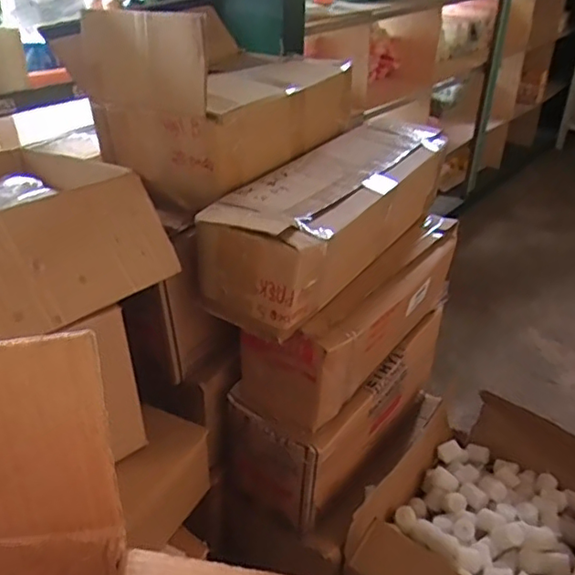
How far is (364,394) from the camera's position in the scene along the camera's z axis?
98.9 centimetres

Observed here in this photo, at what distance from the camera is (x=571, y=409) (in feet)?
5.106

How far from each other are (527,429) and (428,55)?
1.695 metres

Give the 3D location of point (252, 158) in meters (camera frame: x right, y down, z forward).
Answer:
(-0.055, -0.202, 0.907)

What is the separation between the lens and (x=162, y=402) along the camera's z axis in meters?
0.963

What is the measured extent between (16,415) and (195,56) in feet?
1.961

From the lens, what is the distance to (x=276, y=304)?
776 millimetres

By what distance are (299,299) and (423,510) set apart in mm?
590

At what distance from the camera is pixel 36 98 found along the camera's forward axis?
123.5cm

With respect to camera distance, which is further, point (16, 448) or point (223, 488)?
point (223, 488)

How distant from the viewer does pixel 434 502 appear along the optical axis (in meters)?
1.147

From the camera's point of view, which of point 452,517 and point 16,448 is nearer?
point 16,448

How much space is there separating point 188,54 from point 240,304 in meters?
0.353

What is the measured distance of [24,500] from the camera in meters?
0.386

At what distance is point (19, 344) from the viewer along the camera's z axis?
1.118 feet

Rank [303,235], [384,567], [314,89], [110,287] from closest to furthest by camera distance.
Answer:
1. [110,287]
2. [303,235]
3. [384,567]
4. [314,89]

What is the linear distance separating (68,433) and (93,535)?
0.303ft

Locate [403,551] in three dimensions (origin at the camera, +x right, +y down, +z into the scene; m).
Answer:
(0.183, 0.416, 0.914)

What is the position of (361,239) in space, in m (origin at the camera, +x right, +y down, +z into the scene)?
(0.117, -0.075, 0.911)

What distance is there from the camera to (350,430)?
97.0 centimetres

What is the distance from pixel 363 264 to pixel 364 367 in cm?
16.6

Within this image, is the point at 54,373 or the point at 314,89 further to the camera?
the point at 314,89

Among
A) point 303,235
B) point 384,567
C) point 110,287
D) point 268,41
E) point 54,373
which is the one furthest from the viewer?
point 268,41
